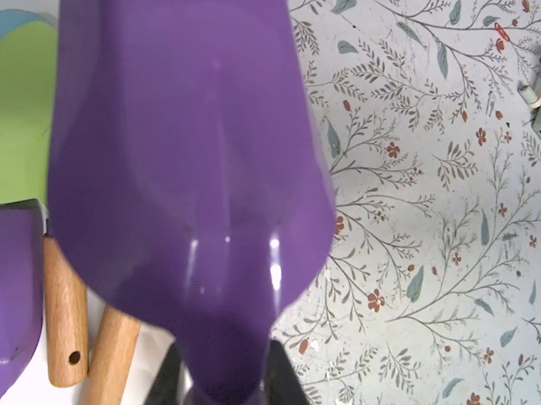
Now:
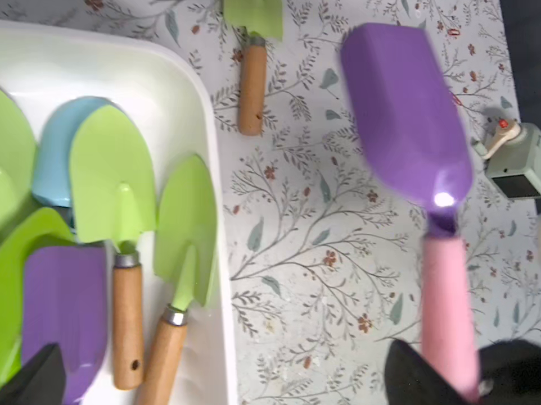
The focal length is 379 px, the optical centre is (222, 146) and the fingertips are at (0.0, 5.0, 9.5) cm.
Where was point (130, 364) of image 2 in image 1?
[67, 357]
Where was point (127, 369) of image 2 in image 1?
[64, 363]
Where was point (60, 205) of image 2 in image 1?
out of view
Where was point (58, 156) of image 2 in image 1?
out of view
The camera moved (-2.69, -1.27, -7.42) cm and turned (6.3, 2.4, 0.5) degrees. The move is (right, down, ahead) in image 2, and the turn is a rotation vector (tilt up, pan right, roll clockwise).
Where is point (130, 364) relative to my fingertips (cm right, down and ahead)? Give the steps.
Same point in image 1: (67, 357)
Lens distortion: small
Without the rotation = (67, 357) rotated by (-6.3, -2.4, -0.5) degrees = (38, 422)
Disparity in x = 38 − 130 = -92 px
Pixels from centre = 38 − 222 = -184 px
Depth = (focal length × move right − pixels from centre × move ahead) / disparity = (379 × (-2.69) − (-184) × (-7.42)) / (-92) = (-1019.51 − 1365.28) / (-92) = -2384.79 / (-92) = 25.9 cm
Right of the camera ≈ -6.4 cm
Down from the camera ≈ 14.0 cm
From the fingertips = (right, down, depth) − fingertips = (-6.4, 14.0, 25.9) − (0.0, 5.0, 9.5) = (-6.4, 9.0, 16.4) cm
Is that point where the fingertips would close? no
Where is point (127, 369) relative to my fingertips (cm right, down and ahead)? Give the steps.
Same point in image 1: (64, 363)
Lens distortion: small
Without the rotation = (64, 363) rotated by (-6.3, -2.4, -0.5) degrees = (35, 429)
Disparity in x = 35 − 127 = -92 px
Pixels from centre = 35 − 222 = -187 px
Depth = (focal length × move right − pixels from centre × move ahead) / disparity = (379 × (-2.69) − (-187) × (-7.42)) / (-92) = (-1019.51 − 1387.54) / (-92) = -2407.05 / (-92) = 26.2 cm
Right of the camera ≈ -6.6 cm
Down from the camera ≈ 14.5 cm
From the fingertips = (right, down, depth) − fingertips = (-6.6, 14.5, 26.2) − (0.0, 5.0, 9.5) = (-6.6, 9.5, 16.7) cm
Is that point where the fingertips would close? no
